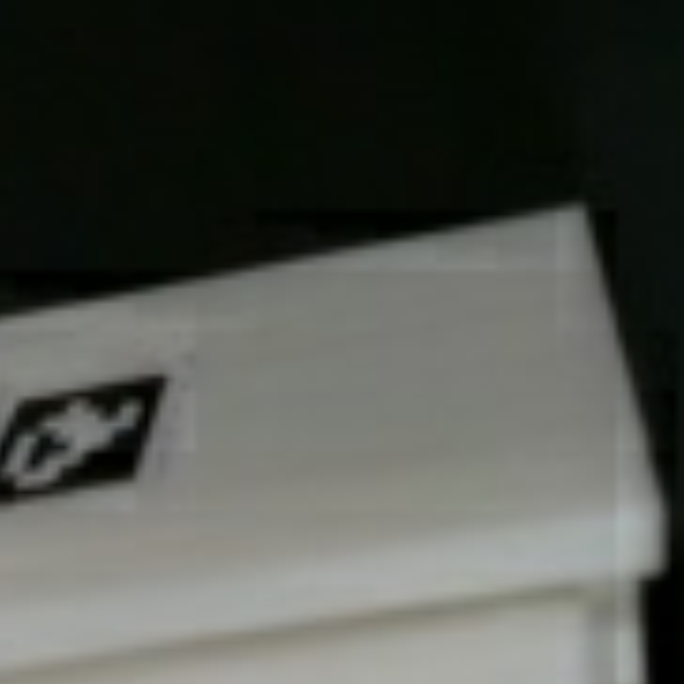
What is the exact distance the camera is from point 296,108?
16.1 centimetres

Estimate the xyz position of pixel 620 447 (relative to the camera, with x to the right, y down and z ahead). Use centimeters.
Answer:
(2.6, 0.6, 11.5)

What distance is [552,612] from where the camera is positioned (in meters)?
0.11

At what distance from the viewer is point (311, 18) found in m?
0.16

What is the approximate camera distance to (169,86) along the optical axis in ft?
0.53

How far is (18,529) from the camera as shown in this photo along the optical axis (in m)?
0.13

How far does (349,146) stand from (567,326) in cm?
3.8

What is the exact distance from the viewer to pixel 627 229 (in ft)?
0.53

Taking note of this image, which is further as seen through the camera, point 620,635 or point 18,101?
point 18,101

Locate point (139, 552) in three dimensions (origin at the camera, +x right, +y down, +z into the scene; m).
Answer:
(-0.020, 0.012, 0.118)

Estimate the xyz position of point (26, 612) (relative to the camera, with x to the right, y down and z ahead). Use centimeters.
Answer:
(-3.1, 1.5, 11.5)

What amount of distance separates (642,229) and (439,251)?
2.7 cm

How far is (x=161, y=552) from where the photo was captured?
11.7 centimetres

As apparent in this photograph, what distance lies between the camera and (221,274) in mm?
165

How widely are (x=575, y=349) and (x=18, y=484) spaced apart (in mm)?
63

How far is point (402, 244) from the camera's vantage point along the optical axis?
0.536 ft

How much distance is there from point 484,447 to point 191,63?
6.0 centimetres

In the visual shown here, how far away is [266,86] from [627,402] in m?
0.06

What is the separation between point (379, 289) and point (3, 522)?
0.05 metres

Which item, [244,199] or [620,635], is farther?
[244,199]
